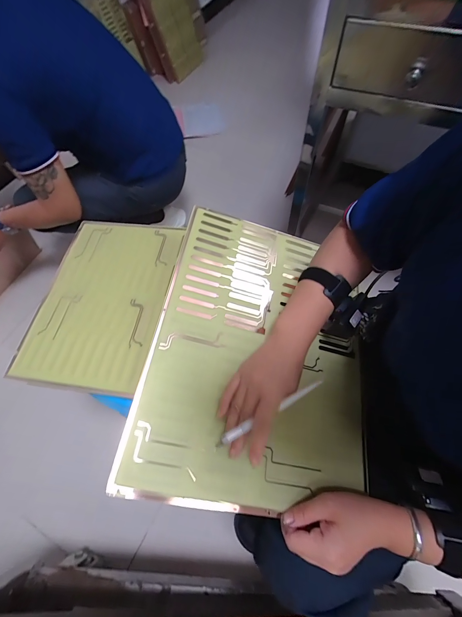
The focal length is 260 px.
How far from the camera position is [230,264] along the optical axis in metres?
0.44

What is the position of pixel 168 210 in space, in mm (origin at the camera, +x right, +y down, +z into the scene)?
(-244, -383, 1036)

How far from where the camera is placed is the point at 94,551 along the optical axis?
0.68m

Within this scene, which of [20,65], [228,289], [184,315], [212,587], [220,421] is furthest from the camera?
[20,65]

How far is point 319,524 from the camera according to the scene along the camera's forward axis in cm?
30.2

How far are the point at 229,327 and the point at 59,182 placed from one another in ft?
2.00

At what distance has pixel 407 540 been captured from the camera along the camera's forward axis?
29.5 cm

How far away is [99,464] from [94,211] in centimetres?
79.1

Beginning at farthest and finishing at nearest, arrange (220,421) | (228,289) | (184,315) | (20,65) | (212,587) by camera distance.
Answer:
(20,65) → (212,587) → (228,289) → (184,315) → (220,421)

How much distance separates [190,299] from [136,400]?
15.5cm

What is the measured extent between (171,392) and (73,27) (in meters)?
0.84

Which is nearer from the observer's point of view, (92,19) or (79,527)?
(92,19)

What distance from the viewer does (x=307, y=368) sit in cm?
40.4

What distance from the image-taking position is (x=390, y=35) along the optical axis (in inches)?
14.32

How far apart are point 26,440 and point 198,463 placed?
894mm

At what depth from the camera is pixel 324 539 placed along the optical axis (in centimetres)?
28.6

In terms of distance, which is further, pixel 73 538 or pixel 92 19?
pixel 73 538

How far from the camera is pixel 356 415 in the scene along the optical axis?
1.308 feet

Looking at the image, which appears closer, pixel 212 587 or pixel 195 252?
pixel 195 252

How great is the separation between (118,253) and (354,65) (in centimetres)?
50.1

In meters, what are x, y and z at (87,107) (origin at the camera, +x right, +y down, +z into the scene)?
(-0.398, -0.558, 0.737)

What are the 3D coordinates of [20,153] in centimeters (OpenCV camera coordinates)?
(-48.2, -35.5, 60.5)

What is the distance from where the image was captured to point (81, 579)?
0.52 meters
